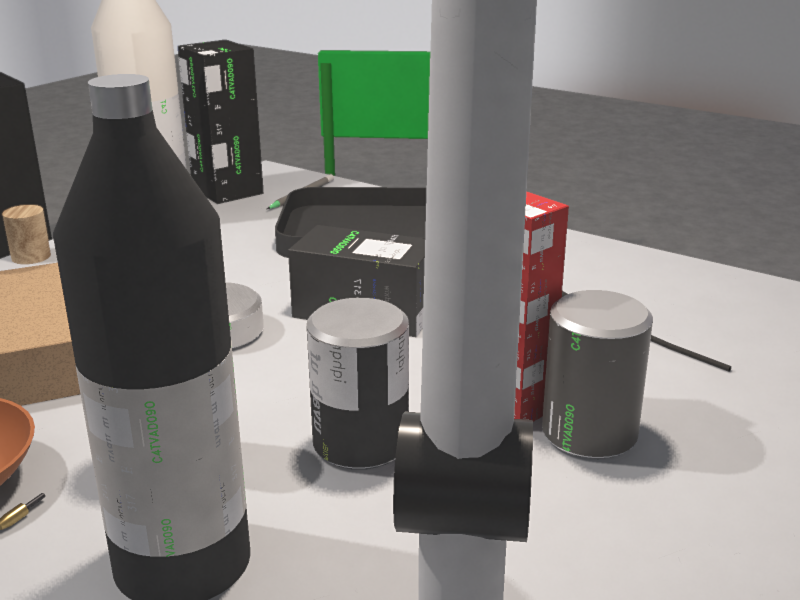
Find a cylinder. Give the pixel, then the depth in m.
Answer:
[26, 234], 1.034 m

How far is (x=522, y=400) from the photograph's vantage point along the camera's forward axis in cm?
73.9

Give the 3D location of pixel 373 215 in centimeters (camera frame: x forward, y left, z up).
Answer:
(117.2, 3.3, 10.5)

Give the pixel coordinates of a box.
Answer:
[222, 119]

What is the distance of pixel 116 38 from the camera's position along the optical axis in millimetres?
1037

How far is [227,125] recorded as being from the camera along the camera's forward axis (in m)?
1.187

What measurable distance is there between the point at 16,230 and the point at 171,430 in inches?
23.70

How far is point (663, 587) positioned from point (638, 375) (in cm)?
15.8

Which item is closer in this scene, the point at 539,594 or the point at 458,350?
the point at 458,350

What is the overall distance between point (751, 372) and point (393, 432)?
13.44 inches

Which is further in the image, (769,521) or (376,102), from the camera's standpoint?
(376,102)

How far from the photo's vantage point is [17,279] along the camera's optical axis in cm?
88.7

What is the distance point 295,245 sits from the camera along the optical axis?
0.904 metres

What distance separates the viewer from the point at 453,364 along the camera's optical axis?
0.397m

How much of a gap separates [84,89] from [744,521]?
5640 mm

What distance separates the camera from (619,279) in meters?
1.006

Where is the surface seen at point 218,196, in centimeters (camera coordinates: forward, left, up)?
(121.5, 23.3, 13.3)

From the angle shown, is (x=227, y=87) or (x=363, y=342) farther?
(x=227, y=87)

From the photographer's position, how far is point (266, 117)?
5.084 m
